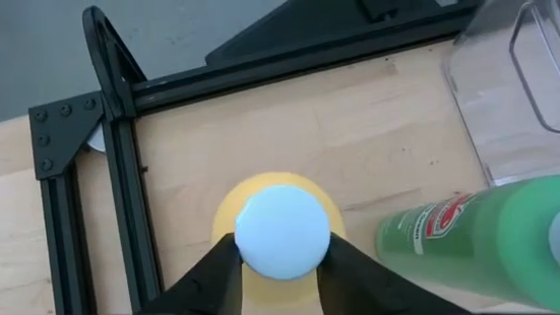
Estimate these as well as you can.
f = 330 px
1. If the green bottle at (480,243) and the white cap at (281,222) traded places in a tray, with the green bottle at (480,243) moving to where the white cap at (281,222) is, which way in the image would the green bottle at (480,243) move, left or right? Return JSON.
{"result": "left"}
2. Asked which side of the white cap at (281,222) the green bottle at (480,243) is on, which answer would be the truth, right or left? Return JSON.
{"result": "right"}
